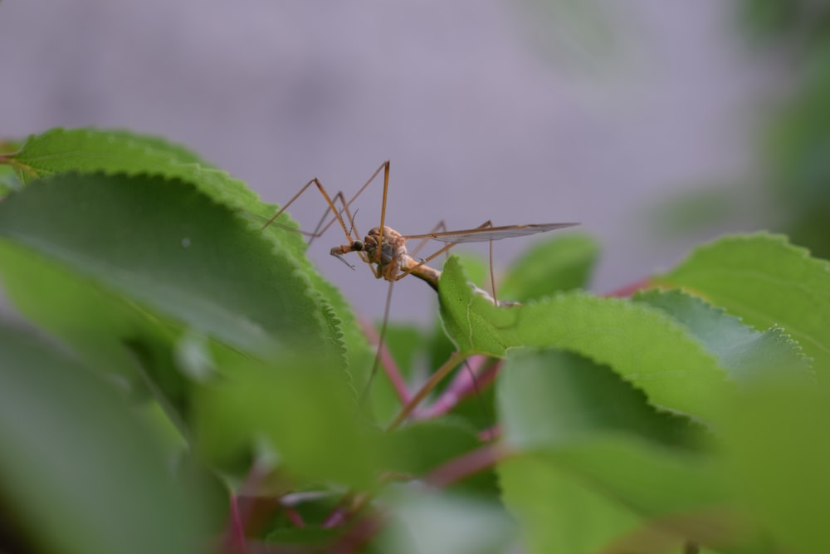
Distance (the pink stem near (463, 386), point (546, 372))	3.4 centimeters
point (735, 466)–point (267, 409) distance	3.3 centimeters
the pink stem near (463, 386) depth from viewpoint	13.4 centimeters
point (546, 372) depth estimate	10.0 centimeters
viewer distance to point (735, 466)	8.5 centimeters
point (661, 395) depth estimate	10.6 centimeters
